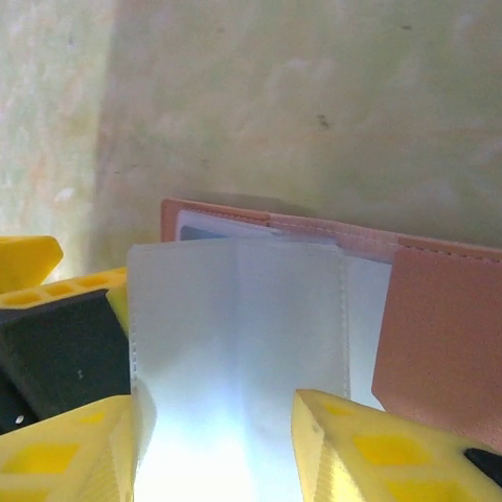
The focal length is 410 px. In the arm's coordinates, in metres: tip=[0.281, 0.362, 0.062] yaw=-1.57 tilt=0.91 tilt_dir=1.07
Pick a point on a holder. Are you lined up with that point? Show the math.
Holder: at (455, 345)
Spot straight below the gripper: (265, 390)
Gap right in the image ≈ 0.036 m
Gap up in the image ≈ 0.013 m
Image right, in the arm's axes = (cos(yaw), sin(yaw)) = (cos(-1.57), sin(-1.57)) = (0.001, -1.000)
Image up, in the arm's axes = (-sin(yaw), cos(yaw)) = (1.000, 0.001)
Move = gap right × image right + gap up × image up = 0.036 × (0.001, -1.000) + 0.013 × (1.000, 0.001) = (0.013, -0.036) m
Target = tip + move = (0.281, 0.362) + (0.013, -0.036) = (0.294, 0.326) m
Length of the move = √(0.013² + (-0.036)²) = 0.038 m
Lined up (within 0.02 m)? 0.038 ≥ 0.02, so no
